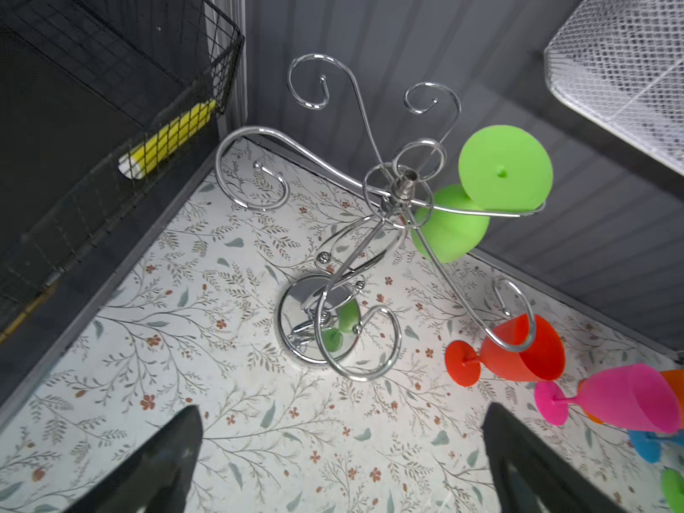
Q1. So how far is the spot at (368, 397) from the spot at (400, 198) in cm? Return JSON.
A1. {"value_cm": 35.6}

Q2. Depth to the spot at (400, 198), please. Give it in cm. Return JSON.
A2. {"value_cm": 21.0}

Q3. Am I right that the spot at (558, 190) is closer to the camera than the spot at (416, 46), or not? Return JSON.
A3. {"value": false}

Q4. Give me the depth of the spot at (258, 256). Give it in cm. Return JSON.
A4. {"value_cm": 51.0}

Q5. In this image, is the spot at (368, 397) over 30 centimeters away from the camera? Return JSON.
A5. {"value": true}

Q6. Distance of the spot at (117, 293) from the lens in cm? Return JSON.
A6. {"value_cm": 42.6}

Q7. What's the camera's distance to the spot at (286, 411) in cm? Return JSON.
A7. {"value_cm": 42.3}

Q8. The spot at (117, 293) from the spot at (286, 411), distance in cm? Return JSON.
A8. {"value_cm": 29.8}

